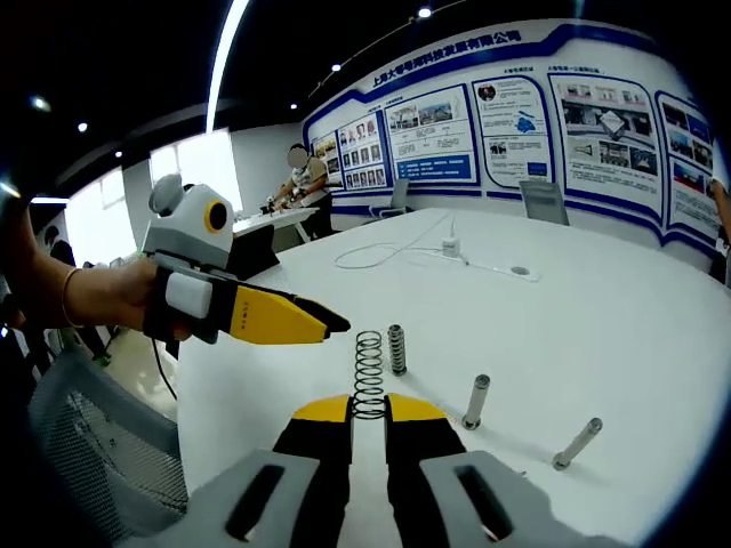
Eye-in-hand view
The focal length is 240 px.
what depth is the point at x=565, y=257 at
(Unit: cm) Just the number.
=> 44.2
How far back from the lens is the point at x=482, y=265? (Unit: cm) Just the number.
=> 46.5
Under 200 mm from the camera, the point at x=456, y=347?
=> No.
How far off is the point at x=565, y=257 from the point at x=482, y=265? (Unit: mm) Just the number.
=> 246
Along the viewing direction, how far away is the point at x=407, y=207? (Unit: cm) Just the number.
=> 289.8
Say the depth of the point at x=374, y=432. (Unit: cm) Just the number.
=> 17.9
